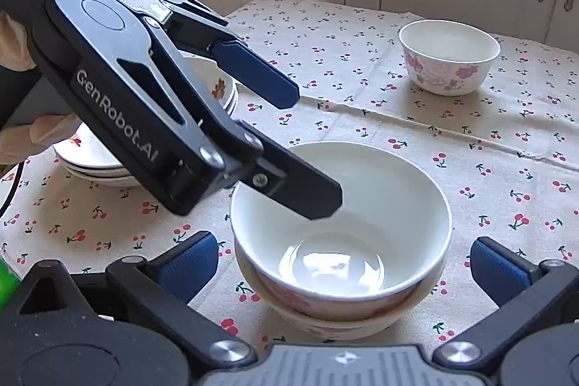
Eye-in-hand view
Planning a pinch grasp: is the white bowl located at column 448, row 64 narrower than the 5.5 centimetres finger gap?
No.

